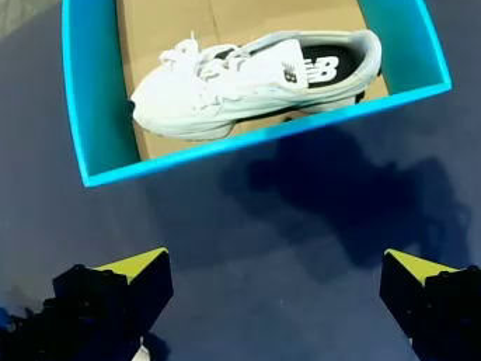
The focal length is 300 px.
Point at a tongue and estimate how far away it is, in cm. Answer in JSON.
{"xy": [278, 65], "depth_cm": 28.3}
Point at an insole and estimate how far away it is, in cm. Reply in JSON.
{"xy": [331, 65], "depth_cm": 33.8}
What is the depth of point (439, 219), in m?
0.398
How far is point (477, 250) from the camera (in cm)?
40.3
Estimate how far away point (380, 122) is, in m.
0.393
